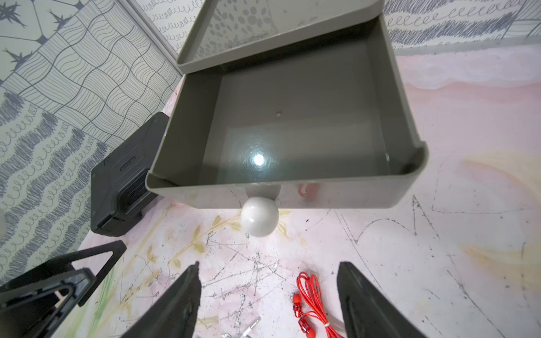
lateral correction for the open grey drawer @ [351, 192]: right
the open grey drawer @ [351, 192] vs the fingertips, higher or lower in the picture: higher
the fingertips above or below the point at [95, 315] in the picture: above
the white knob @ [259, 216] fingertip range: 4.2 cm
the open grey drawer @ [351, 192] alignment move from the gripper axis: 5.0 cm to the right, then 2.3 cm up
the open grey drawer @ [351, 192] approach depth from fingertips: 3.4 cm
